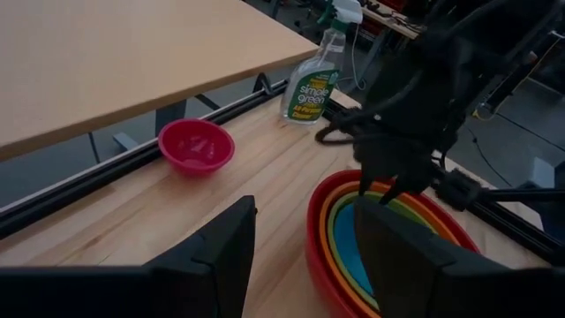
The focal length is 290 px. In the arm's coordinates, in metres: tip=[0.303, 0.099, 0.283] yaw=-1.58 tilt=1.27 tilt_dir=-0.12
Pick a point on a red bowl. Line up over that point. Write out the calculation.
Red bowl: pixel (197, 145)
Going straight down, the gripper lands: below the picture
Offset right in the picture ≈ -0.088 m
Offset up in the picture ≈ 0.340 m
Picture right, in the arm's axes = (cos(yaw), sin(yaw)) = (cos(-1.58), sin(-1.58)) = (-0.009, -1.000)
Picture up, in the arm's axes = (-sin(yaw), cos(yaw)) = (1.000, -0.009)
Move = offset right × picture right + offset up × picture up = -0.088 × (-0.009, -1.000) + 0.340 × (1.000, -0.009) = (0.341, 0.085) m
Goal = tip + move = (0.303, 0.099) + (0.341, 0.085) = (0.644, 0.184) m
Length of the move = √(0.341² + 0.085²) = 0.351 m
Lined up before moving (within 0.02 m)? 0.351 ≥ 0.02, so no
